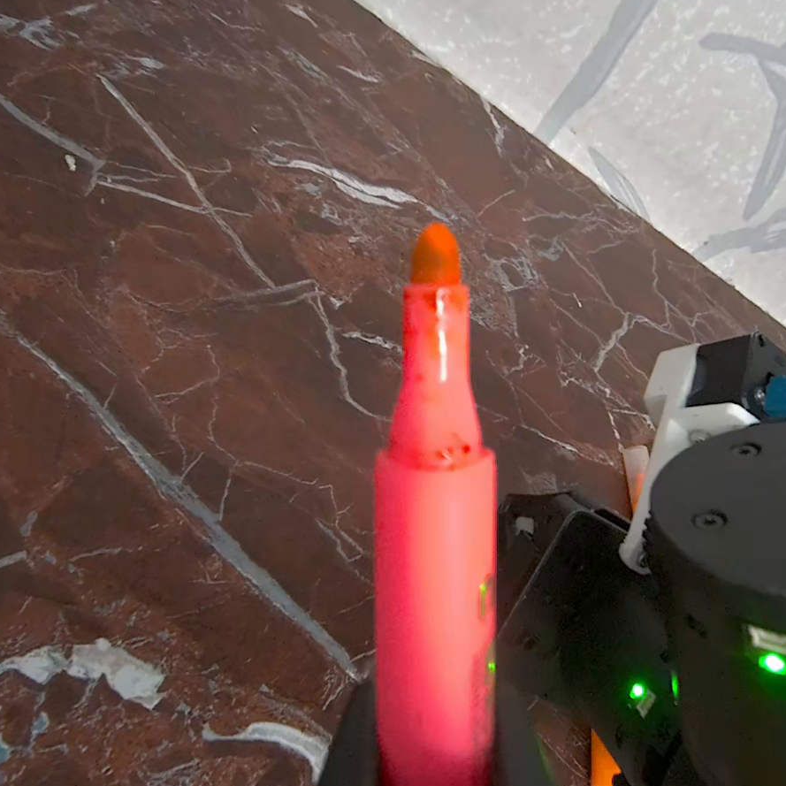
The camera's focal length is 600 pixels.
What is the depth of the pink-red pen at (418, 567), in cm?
6.9
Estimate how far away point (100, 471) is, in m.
0.23
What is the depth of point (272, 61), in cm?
39.6
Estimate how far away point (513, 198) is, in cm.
46.6
